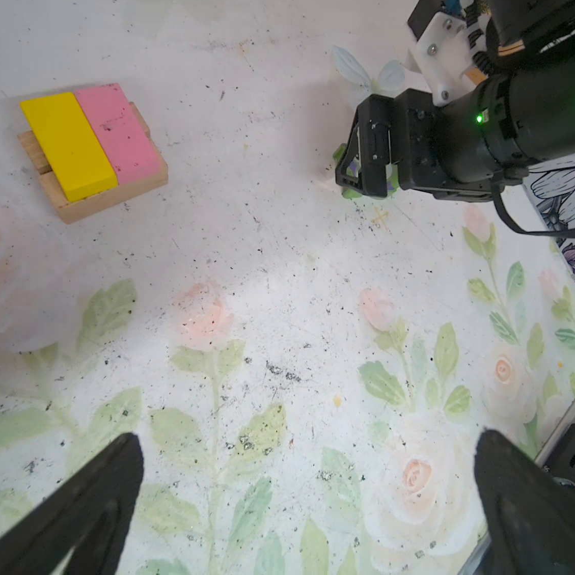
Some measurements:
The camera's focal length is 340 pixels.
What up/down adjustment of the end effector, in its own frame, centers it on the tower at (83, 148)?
48 millimetres up.

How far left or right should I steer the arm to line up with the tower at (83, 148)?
141 millimetres left.

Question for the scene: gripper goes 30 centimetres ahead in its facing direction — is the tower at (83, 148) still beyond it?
Nope

